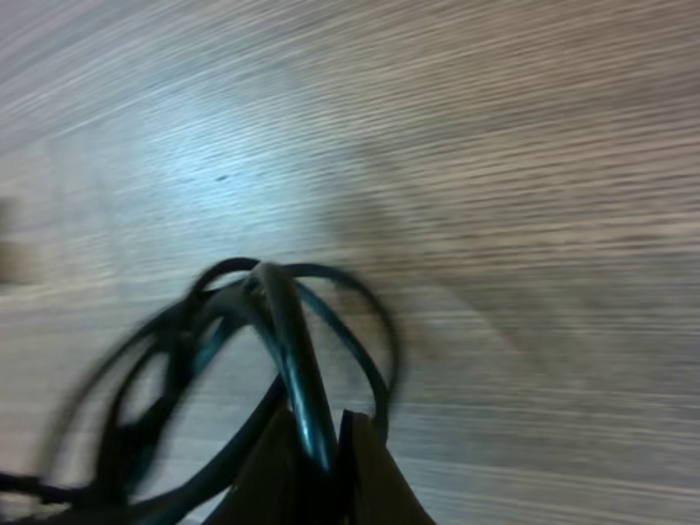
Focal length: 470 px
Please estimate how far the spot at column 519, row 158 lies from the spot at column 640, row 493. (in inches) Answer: 5.1 in
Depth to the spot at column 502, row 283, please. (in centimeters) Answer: 18.7 cm
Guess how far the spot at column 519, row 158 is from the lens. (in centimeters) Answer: 18.1 cm
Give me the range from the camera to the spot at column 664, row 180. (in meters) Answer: 0.165 m
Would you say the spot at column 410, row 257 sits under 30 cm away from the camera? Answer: yes
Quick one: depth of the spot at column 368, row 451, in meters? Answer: 0.074 m
